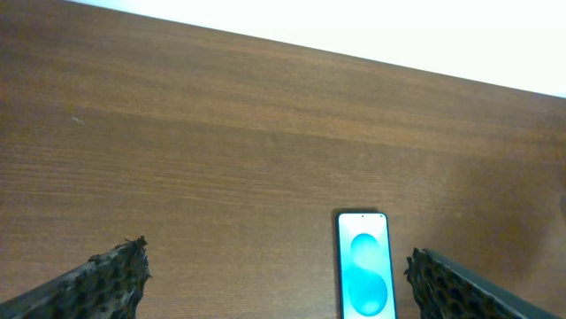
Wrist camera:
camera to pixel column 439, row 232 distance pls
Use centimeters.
43.1 centimeters
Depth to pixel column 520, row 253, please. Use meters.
0.459 meters
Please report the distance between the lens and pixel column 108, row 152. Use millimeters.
342 millimeters
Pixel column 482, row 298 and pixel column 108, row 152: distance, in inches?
14.9 inches
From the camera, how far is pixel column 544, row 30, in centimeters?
40.8 centimeters
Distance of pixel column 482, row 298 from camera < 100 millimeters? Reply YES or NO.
YES
